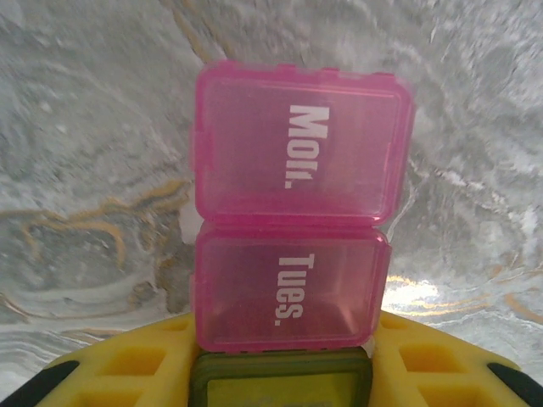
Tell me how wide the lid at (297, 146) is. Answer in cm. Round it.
3
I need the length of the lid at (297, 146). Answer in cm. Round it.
4
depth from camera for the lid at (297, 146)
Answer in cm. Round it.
6
